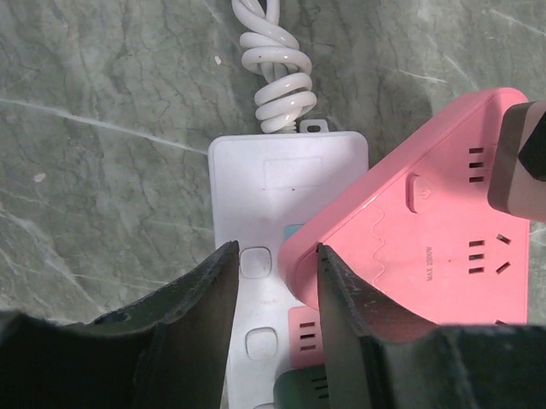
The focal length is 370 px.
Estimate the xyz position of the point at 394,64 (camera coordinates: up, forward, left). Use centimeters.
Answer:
(8.1, 20.9, -7.0)

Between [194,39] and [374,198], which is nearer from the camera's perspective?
[374,198]

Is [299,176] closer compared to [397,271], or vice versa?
[397,271]

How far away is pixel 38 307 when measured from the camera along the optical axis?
0.648ft

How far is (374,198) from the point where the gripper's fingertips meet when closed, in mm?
45

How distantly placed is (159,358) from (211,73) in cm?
16.5

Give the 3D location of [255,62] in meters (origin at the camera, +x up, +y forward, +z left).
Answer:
(0.067, 0.174, 0.008)

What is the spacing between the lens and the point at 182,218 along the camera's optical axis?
20.2 cm

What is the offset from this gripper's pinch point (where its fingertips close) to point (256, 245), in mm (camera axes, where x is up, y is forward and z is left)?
(-2, 30, 10)

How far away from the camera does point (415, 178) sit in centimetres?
15.1

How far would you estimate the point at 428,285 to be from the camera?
16.1 cm

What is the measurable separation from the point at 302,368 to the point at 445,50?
0.197m

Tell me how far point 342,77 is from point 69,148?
0.489 feet

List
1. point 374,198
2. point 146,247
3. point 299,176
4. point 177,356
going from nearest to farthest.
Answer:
1. point 177,356
2. point 374,198
3. point 299,176
4. point 146,247

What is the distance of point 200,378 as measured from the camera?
8.6 cm

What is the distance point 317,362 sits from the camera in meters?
0.190

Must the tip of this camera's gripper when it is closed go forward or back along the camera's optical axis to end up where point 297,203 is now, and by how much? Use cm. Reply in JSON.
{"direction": "forward", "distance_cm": 3.0}

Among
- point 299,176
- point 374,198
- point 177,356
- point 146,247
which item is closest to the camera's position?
point 177,356

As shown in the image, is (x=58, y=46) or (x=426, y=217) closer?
(x=426, y=217)

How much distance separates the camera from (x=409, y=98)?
0.212 m

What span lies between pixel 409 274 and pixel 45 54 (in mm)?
201

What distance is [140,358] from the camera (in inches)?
2.10

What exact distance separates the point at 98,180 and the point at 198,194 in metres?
0.051

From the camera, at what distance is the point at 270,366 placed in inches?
7.36

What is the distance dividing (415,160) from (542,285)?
170 millimetres

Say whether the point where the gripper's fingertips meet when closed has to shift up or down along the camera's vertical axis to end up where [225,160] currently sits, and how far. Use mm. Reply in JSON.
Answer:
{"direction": "up", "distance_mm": 39}

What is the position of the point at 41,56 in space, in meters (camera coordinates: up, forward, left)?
(0.072, 0.184, 0.112)
